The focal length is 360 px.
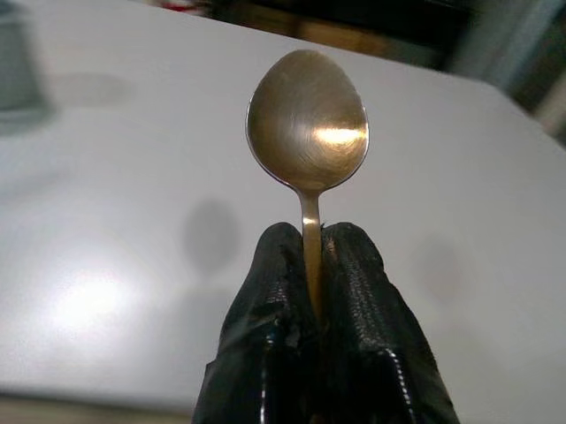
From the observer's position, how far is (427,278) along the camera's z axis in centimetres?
27.7

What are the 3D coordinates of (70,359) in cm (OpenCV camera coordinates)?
(-10.9, 7.7, 18.5)

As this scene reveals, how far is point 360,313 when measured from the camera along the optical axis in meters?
0.065

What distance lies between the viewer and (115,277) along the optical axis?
227 millimetres

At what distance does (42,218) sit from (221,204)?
0.412 feet

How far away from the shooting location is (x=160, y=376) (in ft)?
0.615

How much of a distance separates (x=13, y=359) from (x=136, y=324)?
57 millimetres

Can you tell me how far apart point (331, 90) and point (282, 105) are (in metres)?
0.019

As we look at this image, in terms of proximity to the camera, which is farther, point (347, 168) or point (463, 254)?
point (463, 254)

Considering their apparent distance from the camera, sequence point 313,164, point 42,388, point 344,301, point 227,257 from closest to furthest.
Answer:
1. point 344,301
2. point 313,164
3. point 42,388
4. point 227,257

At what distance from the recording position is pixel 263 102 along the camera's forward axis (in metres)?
0.126

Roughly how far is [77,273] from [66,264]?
1.1 centimetres

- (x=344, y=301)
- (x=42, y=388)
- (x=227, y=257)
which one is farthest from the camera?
(x=227, y=257)

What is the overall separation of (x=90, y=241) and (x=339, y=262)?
219 millimetres

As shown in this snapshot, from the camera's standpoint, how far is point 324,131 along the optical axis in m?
0.125

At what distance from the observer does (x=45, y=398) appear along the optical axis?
0.172m

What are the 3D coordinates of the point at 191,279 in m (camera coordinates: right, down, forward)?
(-0.059, 0.046, 0.236)

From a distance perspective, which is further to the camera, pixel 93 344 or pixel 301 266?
pixel 93 344

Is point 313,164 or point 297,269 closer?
point 297,269

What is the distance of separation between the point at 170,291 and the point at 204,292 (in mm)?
21

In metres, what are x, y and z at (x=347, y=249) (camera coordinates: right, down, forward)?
(0.015, 0.009, 0.082)

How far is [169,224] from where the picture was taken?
0.268 meters

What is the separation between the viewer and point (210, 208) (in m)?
0.288
